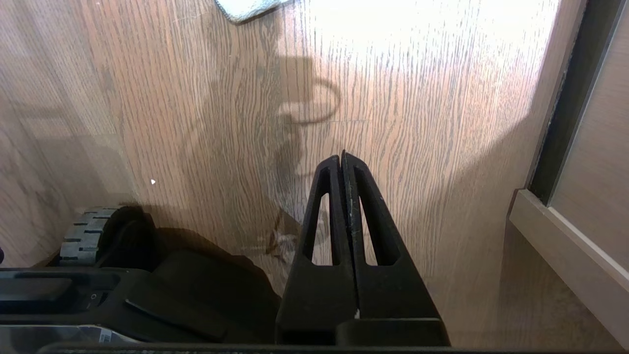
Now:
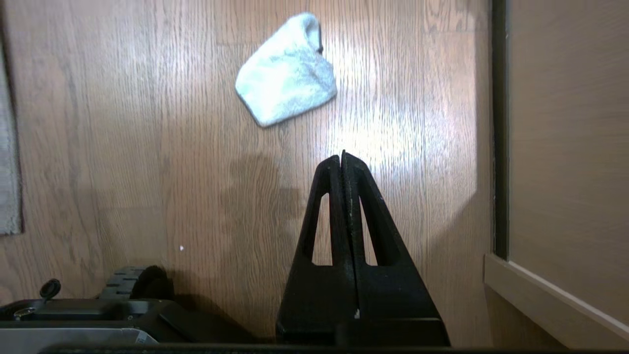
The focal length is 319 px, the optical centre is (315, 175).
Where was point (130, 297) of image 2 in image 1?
[97, 254]
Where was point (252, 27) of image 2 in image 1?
out of view
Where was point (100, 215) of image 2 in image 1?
[40, 144]
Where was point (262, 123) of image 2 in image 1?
[235, 17]
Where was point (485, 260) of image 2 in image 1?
[516, 196]
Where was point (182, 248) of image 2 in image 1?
[153, 181]
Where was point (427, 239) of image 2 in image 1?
[451, 172]
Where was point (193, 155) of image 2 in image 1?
[141, 64]
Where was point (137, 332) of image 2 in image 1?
[99, 329]
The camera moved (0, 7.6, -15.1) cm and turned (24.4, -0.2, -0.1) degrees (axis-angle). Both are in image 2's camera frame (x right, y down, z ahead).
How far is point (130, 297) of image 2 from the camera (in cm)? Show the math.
Same point in image 1: (97, 254)
Lens distortion: small
Corrected for the turn = (97, 254) rotated by (-24.4, 0.2, 0.1) degrees = (47, 426)
Disparity in y = 426 - 297 = 129 px
Pixels from centre = 426 - 175 = 251 px
Depth = (focal length · move down - pixels from centre · move ahead) / disparity = (319 · 7.6 - 251 · (-15.1)) / 129 = (2424.4 - (-3790.1)) / 129 = 6214.5 / 129 = 48.2 cm
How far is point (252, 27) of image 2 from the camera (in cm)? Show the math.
Same point in image 1: out of view, so can't triangulate
Depth by eye ≈ 57.9 cm
